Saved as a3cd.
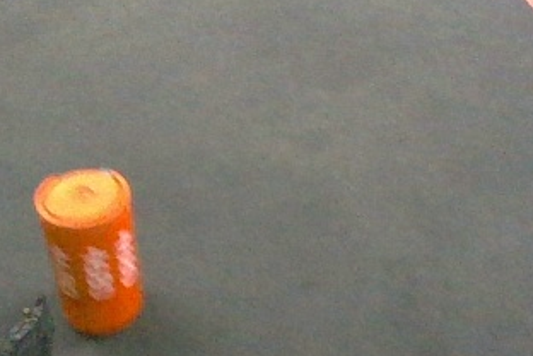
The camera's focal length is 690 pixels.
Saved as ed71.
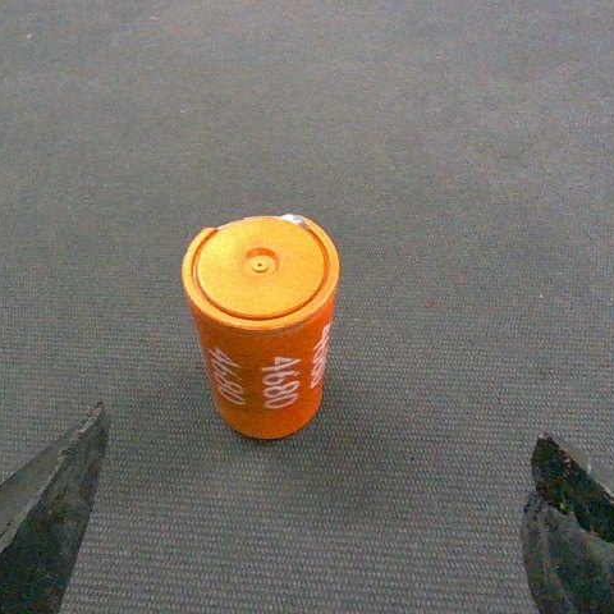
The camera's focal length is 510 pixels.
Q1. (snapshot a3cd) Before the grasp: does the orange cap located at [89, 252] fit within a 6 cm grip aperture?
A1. yes

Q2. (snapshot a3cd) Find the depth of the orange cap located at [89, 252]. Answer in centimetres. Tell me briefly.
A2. 33 cm, roughly.

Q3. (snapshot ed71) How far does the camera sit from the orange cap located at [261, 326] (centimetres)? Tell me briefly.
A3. Approximately 14 cm.

